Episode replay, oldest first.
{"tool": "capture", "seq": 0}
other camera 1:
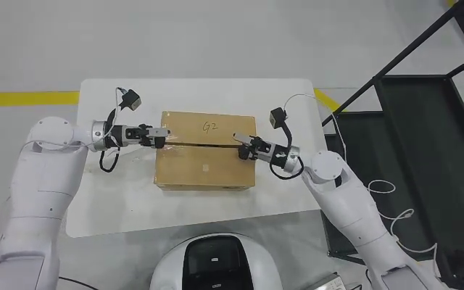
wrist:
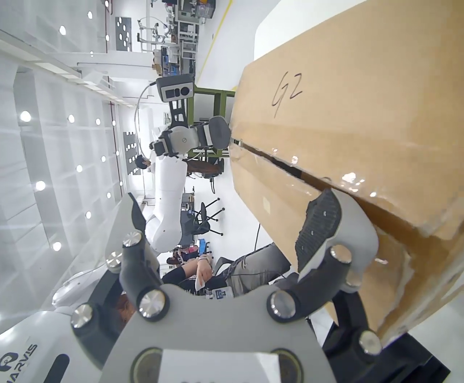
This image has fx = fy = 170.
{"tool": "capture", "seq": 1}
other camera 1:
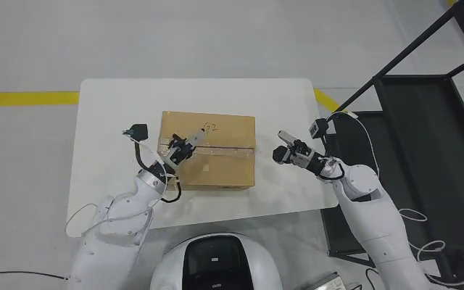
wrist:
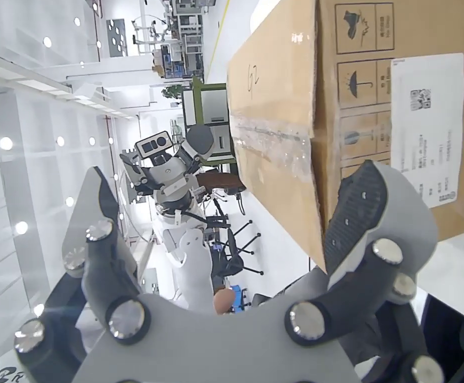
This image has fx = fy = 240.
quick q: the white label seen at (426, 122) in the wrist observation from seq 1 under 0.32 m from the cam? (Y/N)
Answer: Y
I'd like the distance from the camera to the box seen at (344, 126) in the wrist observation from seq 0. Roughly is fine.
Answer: 0.11 m
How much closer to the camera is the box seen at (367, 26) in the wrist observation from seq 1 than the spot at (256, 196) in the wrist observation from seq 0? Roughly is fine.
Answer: 0.13 m
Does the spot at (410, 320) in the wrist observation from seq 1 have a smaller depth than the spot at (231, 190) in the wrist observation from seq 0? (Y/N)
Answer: Y
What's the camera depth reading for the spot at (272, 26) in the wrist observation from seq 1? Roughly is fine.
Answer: 0.21 m
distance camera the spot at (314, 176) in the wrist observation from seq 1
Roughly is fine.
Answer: 0.20 m
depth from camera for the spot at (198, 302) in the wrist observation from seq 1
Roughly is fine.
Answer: 0.49 m
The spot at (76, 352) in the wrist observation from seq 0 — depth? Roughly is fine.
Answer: 0.28 m
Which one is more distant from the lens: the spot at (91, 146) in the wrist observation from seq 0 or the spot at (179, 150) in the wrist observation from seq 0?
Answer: the spot at (91, 146) in the wrist observation from seq 0
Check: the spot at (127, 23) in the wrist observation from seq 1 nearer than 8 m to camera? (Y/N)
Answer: Y
